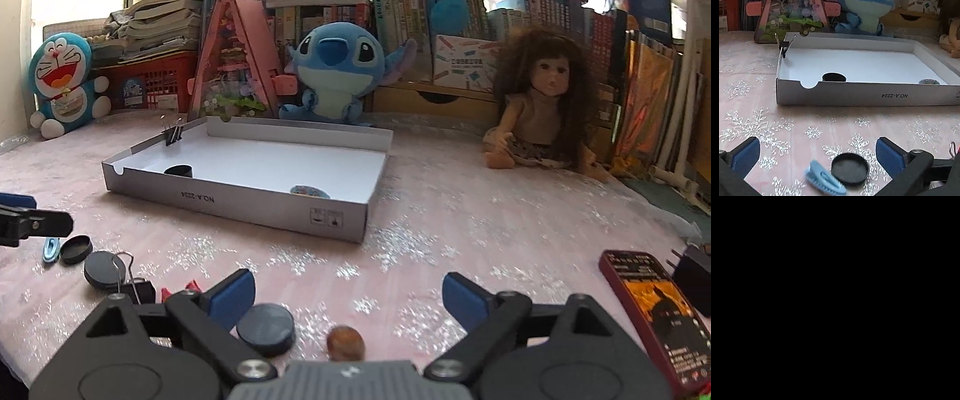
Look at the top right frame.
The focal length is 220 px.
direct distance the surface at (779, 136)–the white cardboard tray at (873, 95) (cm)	12.5
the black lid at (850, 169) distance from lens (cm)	18.5
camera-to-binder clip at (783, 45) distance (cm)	34.9
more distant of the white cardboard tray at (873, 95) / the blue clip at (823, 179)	white cardboard tray
